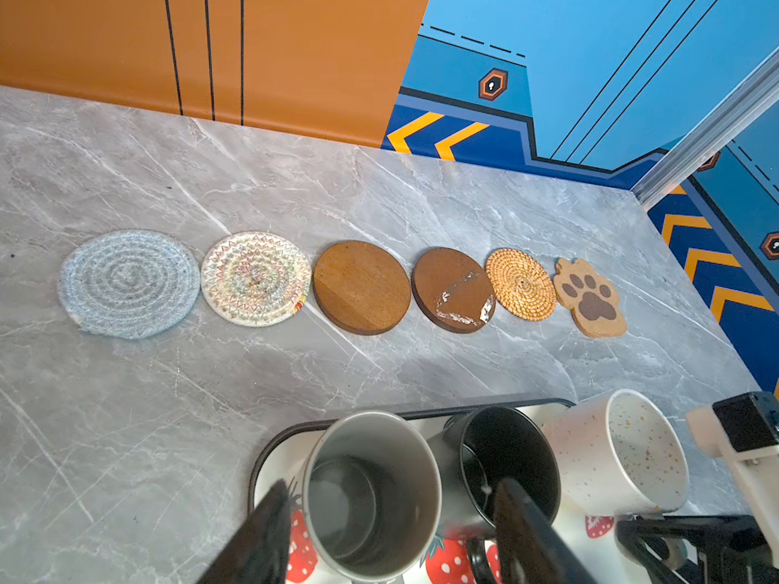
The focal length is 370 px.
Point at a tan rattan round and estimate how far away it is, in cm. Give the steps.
Pixel: (520, 282)
Endpoints: (507, 248), (537, 321)
Apparent span = √((537 − 507)² + (321 − 248)²) = 79 px
Real span ≈ 10.6 cm
Depth = focal length × real span ÷ apparent span = 370 × 10.6 ÷ 79 = 49.6 cm
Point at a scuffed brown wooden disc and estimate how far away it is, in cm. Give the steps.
Pixel: (454, 296)
Endpoints: (418, 260), (487, 320)
Apparent span = √((487 − 418)² + (320 − 260)²) = 91 px
Real span ≈ 10.7 cm
Depth = focal length × real span ÷ apparent span = 370 × 10.7 ÷ 91 = 43.5 cm
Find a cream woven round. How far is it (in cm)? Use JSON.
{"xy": [255, 278], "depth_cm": 36.9}
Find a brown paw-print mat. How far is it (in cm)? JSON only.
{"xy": [589, 296], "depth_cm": 52.8}
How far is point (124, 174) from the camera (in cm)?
38.8
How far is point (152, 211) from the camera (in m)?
0.377
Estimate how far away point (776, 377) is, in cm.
60.1
